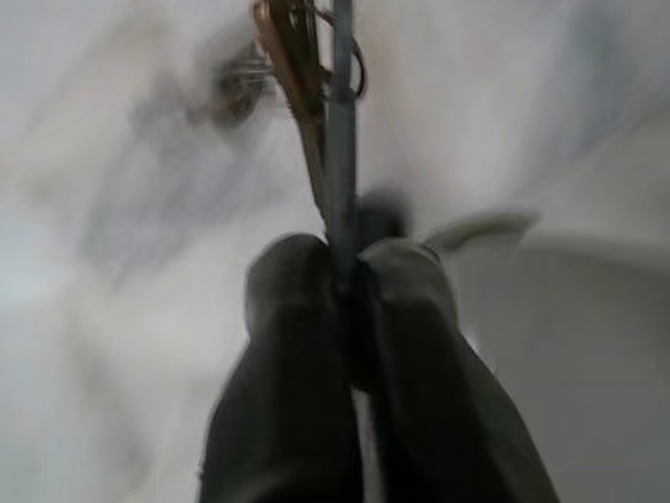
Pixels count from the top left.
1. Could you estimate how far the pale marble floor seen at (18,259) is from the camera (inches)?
25.5
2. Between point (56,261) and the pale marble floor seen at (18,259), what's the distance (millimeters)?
49
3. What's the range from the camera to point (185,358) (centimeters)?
65.0
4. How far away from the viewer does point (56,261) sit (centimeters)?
64.2
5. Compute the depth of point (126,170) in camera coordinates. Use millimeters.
621
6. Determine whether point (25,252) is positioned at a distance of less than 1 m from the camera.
Yes
